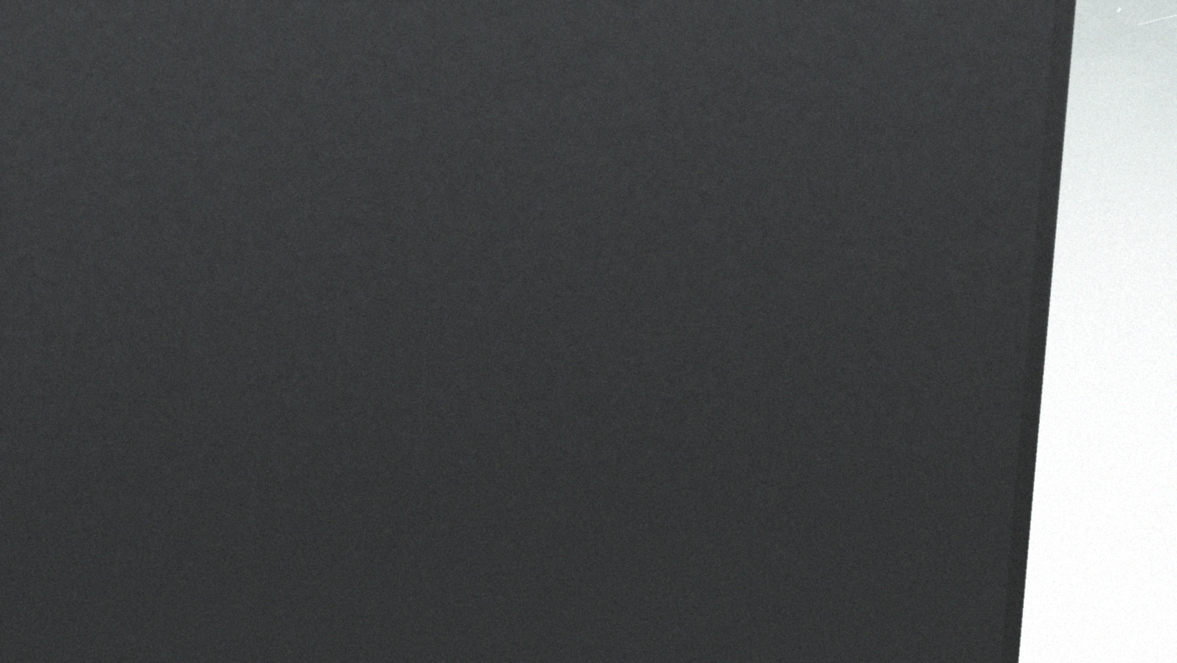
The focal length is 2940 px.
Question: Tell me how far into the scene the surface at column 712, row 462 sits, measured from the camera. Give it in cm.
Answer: 37.1 cm

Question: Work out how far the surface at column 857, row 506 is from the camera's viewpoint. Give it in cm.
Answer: 37.4 cm

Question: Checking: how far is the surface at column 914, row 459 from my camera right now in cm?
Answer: 36.9 cm

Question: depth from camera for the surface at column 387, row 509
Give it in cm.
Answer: 37.7 cm

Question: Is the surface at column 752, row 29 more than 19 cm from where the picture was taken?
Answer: yes

